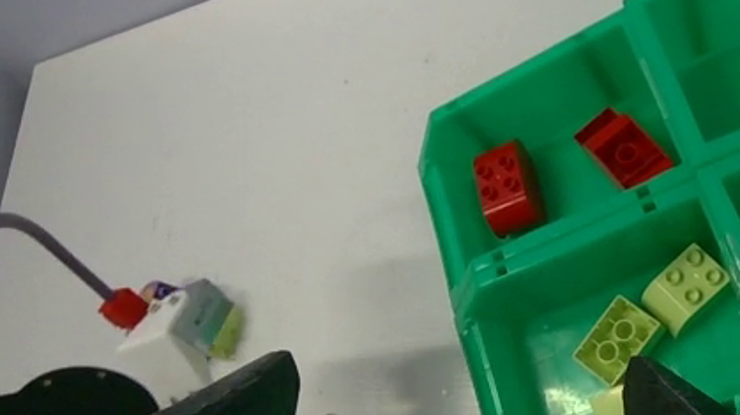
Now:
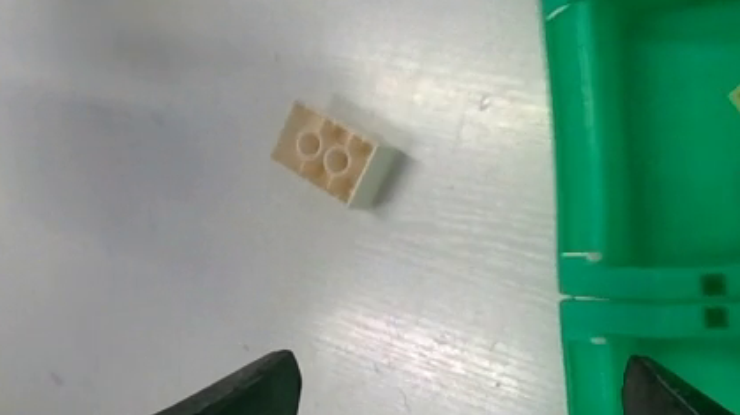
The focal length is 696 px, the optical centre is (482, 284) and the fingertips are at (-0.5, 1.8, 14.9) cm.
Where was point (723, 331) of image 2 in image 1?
out of view
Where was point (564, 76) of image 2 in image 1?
[475, 368]
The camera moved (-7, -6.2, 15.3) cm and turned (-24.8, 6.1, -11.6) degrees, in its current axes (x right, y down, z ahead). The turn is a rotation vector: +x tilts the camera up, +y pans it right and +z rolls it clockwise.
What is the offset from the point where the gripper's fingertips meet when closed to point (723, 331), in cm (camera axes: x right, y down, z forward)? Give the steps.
Match in image 1: out of view, so can't triangulate
Estimated depth ≈ 19.9 cm
Right of the camera = (x − centre x) × depth ÷ focal length = (723 − 482) × 19.9 ÷ 696 = 6.9 cm
Down from the camera = (y − centre y) × depth ÷ focal length = (331 − 284) × 19.9 ÷ 696 = 1.3 cm
Offset = (right, down, depth) − fingertips = (6.9, 1.3, 19.9) − (-0.5, 1.8, 14.9) = (7.4, -0.5, 5.0) cm
Would the fingertips close on that exact spot? no
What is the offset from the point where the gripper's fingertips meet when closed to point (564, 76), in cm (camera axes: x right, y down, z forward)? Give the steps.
Match in image 1: (475, 368)
Lens distortion: small
Without the rotation = (475, 368) rotated by (24.8, -6.1, 11.6) degrees = (412, 49)
Disparity in x = 412 − 564 = -152 px
Pixels from centre = 412 − 482 = -70 px
Depth = (focal length × move right − pixels from centre × move ahead) ÷ disparity = (696 × (-7) − (-70) × 15.3) ÷ (-152) = (-4872 − (-1071)) ÷ (-152) = -3801 ÷ (-152) = 25.0 cm
Right of the camera = (x − centre x) × depth ÷ focal length = (564 − 482) × 25.0 ÷ 696 = 2.9 cm
Down from the camera = (y − centre y) × depth ÷ focal length = (76 − 284) × 25.0 ÷ 696 = -7.5 cm
Offset = (right, down, depth) − fingertips = (2.9, -7.5, 25.0) − (-0.5, 1.8, 14.9) = (3.4, -9.3, 10.1) cm
Would the fingertips close on that exact spot? no
